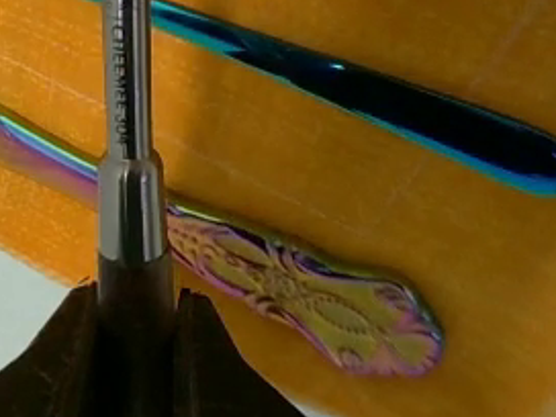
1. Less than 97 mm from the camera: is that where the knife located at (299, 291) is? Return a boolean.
false
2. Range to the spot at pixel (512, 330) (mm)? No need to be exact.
164 mm
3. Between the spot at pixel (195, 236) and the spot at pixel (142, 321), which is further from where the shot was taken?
the spot at pixel (195, 236)
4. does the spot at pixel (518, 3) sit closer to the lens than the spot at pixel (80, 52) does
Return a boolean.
true
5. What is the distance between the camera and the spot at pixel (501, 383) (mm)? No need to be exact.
172 mm
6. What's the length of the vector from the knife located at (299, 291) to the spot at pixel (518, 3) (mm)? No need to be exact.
71 mm
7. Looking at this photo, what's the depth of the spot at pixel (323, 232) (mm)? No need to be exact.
163 mm
